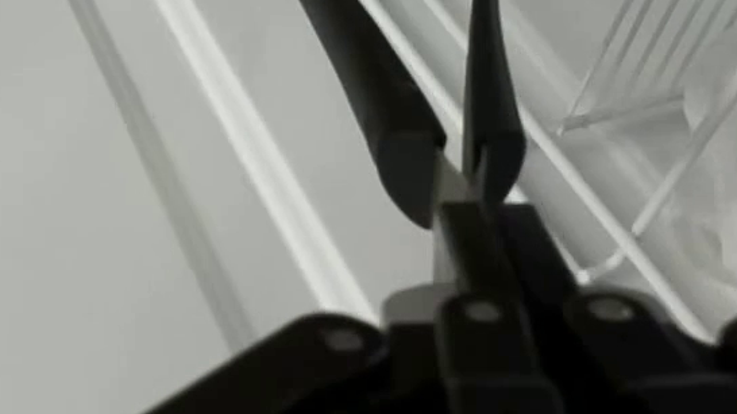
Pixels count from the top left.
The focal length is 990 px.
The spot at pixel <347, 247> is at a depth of 34.4 centimeters.
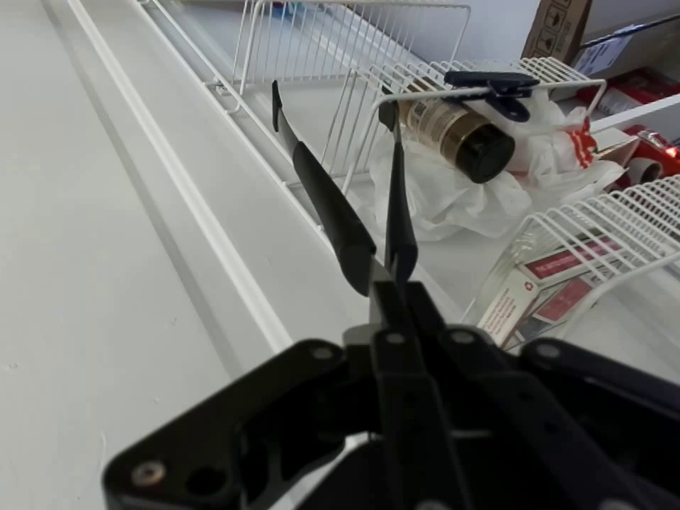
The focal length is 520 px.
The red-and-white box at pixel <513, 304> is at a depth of 29.4 centimeters.
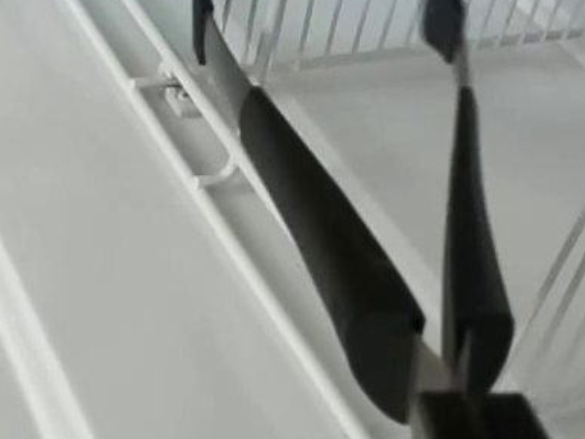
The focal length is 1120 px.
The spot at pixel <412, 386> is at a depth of 18.9 centimeters.
